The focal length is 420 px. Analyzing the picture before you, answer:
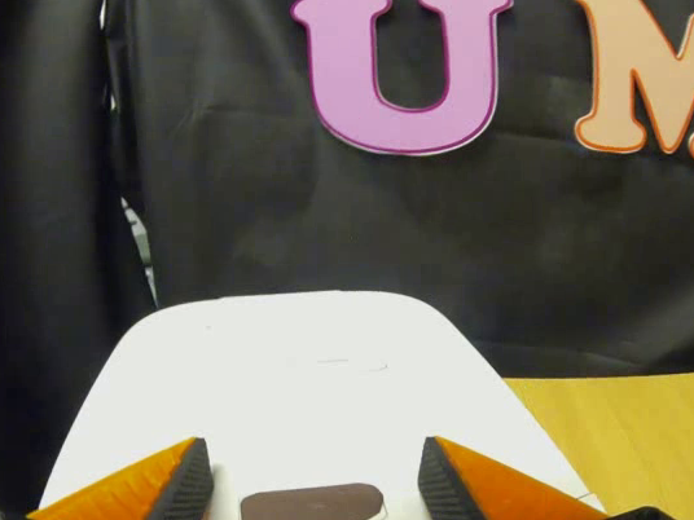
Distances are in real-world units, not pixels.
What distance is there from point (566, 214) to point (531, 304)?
0.169 metres

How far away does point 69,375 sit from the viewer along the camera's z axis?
0.491m

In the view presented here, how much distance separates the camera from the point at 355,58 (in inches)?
20.40

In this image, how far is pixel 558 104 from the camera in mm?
461

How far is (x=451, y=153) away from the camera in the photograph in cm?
52.8

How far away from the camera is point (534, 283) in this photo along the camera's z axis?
0.581 meters

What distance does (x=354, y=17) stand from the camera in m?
0.496

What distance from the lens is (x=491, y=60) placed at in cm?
46.6

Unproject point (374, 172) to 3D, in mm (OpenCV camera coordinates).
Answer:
(40, -139, 566)

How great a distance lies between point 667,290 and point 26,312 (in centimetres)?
96.2

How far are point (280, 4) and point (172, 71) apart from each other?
0.199m

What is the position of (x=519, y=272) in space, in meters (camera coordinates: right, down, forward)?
(0.257, 0.018, 0.577)

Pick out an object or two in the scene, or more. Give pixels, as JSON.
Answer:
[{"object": "white rice cooker", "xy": [317, 378]}, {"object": "dark oval button", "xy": [312, 507]}]

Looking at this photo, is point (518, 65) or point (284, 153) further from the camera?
point (284, 153)

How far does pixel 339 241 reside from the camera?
0.608m

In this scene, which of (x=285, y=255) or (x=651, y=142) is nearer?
(x=651, y=142)

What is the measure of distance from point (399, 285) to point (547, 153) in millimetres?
308
